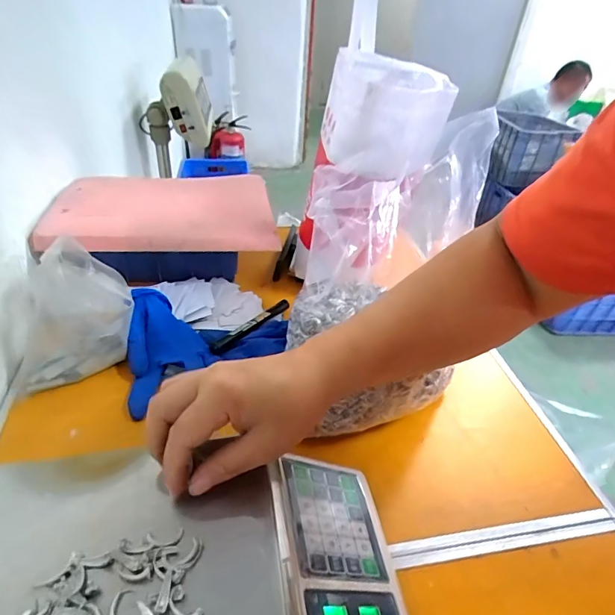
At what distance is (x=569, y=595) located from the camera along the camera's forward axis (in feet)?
1.151

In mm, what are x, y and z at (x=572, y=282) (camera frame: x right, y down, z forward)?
(176, -17, 278)

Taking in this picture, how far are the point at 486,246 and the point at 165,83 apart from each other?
949mm

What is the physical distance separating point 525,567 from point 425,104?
1.556ft

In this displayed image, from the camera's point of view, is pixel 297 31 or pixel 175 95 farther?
pixel 297 31

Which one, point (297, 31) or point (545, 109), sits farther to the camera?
point (545, 109)

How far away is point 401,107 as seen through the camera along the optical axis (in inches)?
18.15

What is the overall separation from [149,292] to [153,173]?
1.029 metres

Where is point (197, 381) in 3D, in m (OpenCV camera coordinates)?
(-0.070, 0.047, 0.268)

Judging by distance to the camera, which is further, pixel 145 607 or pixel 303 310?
pixel 303 310

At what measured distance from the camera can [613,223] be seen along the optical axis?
0.742 feet

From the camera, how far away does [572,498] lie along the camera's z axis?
1.367 feet

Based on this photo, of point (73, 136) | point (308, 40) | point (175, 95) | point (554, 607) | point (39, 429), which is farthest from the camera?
point (308, 40)

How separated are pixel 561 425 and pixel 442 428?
1.942 feet

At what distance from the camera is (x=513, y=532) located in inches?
15.06

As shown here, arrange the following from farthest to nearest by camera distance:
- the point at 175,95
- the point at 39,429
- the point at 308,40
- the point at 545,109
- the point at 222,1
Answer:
the point at 545,109
the point at 308,40
the point at 222,1
the point at 175,95
the point at 39,429

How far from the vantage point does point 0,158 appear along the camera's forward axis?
1105mm

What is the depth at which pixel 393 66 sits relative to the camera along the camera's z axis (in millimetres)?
511

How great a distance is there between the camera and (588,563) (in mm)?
371

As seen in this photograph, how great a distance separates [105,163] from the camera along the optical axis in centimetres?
131.9

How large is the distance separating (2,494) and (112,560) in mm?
88

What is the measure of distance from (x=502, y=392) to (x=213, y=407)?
0.416 meters

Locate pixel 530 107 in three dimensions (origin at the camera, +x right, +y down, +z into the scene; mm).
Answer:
(1076, -964, 2027)
